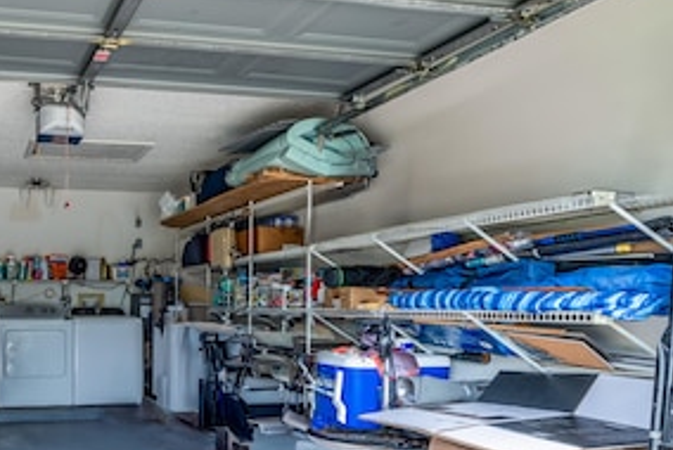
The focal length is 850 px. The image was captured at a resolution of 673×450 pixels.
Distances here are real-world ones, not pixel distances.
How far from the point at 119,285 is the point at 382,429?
5881 millimetres

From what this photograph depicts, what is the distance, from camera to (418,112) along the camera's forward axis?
16.8 ft

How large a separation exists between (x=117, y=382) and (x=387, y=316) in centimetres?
503

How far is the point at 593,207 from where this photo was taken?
297 centimetres

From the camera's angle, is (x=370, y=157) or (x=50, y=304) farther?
(x=50, y=304)

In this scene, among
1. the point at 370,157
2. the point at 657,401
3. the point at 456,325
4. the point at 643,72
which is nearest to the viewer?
the point at 657,401

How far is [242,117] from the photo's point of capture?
19.5ft

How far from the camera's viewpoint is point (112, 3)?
370cm

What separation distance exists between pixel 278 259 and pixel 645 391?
126 inches

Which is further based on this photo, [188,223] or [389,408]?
[188,223]

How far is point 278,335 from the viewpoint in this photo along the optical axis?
6.79 meters

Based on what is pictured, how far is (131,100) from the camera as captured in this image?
5543mm

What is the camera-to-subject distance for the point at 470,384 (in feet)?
14.5

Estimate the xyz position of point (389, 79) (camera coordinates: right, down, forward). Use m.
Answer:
(0.29, -0.81, 4.95)

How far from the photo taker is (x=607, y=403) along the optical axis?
3.41 m

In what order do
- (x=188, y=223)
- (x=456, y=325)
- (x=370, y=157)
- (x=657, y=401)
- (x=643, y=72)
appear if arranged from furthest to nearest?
(x=188, y=223), (x=370, y=157), (x=456, y=325), (x=643, y=72), (x=657, y=401)

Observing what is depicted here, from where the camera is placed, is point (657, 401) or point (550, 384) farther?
point (550, 384)

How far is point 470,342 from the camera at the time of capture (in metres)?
4.28

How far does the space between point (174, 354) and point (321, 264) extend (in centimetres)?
305

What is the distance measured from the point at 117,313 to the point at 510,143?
6359mm

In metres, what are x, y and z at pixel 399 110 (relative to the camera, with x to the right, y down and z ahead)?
(0.38, -0.69, 5.34)

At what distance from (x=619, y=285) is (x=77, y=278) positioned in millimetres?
7225

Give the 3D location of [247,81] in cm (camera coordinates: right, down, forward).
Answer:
(-52, -82, 502)
